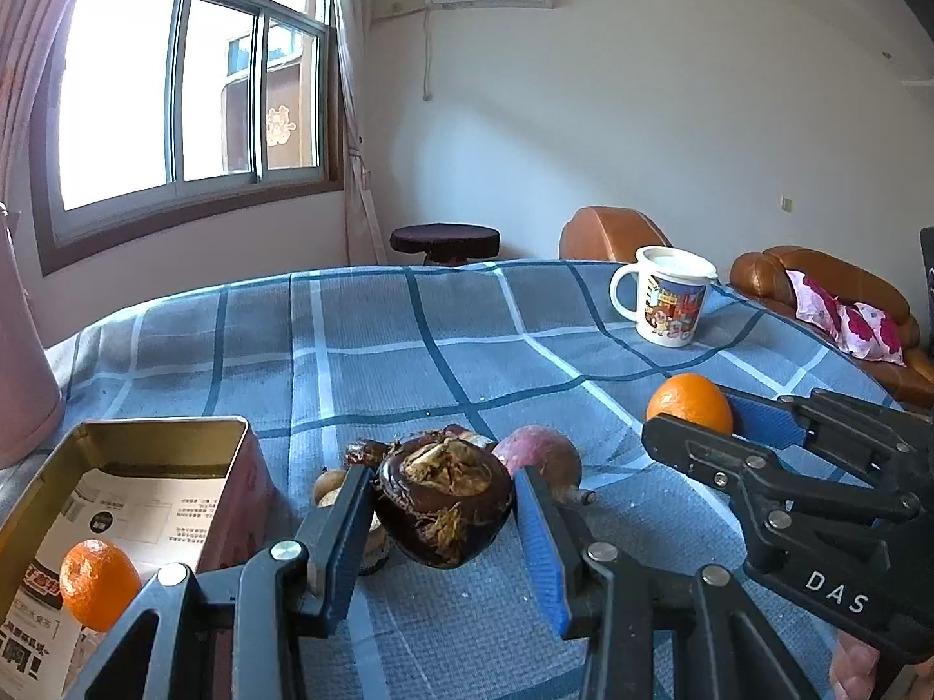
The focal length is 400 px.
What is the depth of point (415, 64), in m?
2.006
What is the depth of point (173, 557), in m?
0.162
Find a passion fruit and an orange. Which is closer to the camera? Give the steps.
Passion fruit: pixel (445, 497), depth ≈ 10.5 cm
Orange: pixel (692, 398), depth ≈ 12.8 cm
Compare the depths: 10.5 < 12.8
Closer: passion fruit
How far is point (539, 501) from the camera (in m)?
0.097
